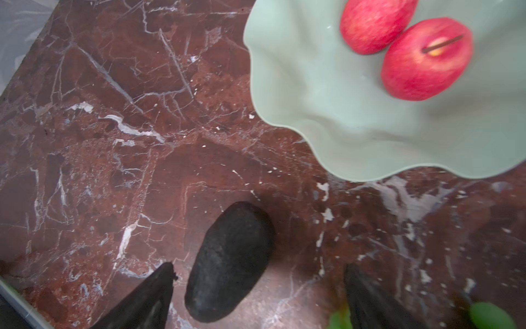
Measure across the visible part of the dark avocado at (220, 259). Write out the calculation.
Physical span ≈ 4.8 cm
Edges: (199, 248), (257, 280)
Span in the image = √((257 - 199)² + (280 - 248)²) = 66 px
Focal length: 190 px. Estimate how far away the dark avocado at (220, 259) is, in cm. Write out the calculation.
Depth = focal length × physical span / span in the image = 190 × 4.8 / 66 = 13.8 cm
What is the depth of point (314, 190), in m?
0.18
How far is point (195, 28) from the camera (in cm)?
27.0
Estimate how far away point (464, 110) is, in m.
0.14
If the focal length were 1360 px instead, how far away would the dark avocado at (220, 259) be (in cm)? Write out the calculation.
Depth = focal length × physical span / span in the image = 1360 × 4.8 / 66 = 98.9 cm
